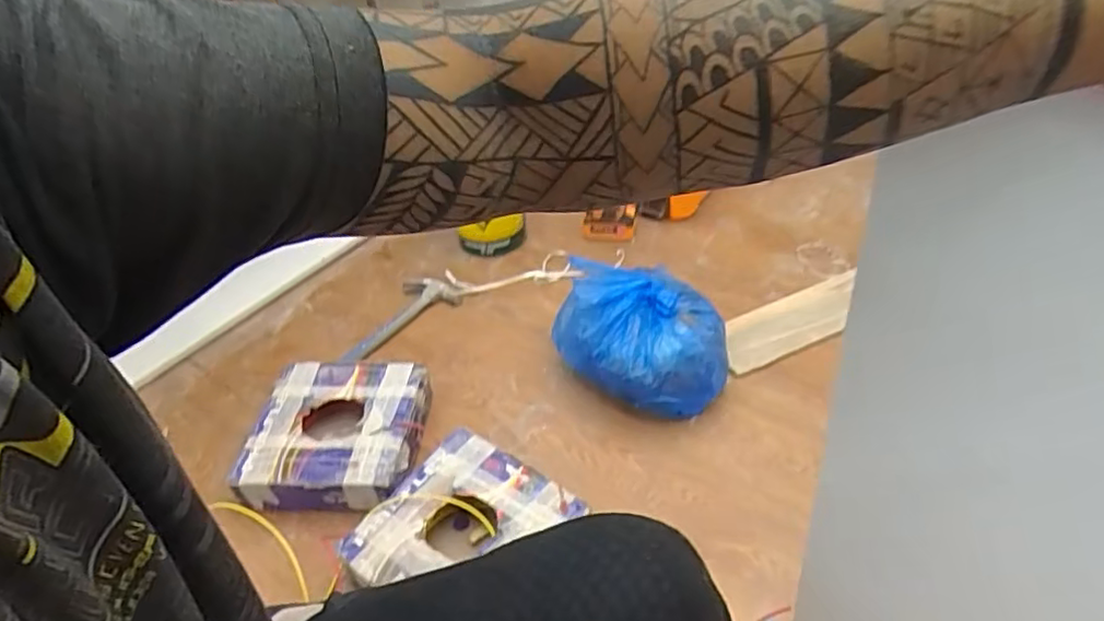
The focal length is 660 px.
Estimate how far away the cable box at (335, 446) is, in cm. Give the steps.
Opposite edges: (247, 437), (421, 436)
Physical size ≈ 29.1 cm
Size in the image = √((421 - 247)² + (437 - 436)²) = 174 px
Depth = focal length · physical size / size in the image = 660 · 29.1 / 174 = 110.4 cm
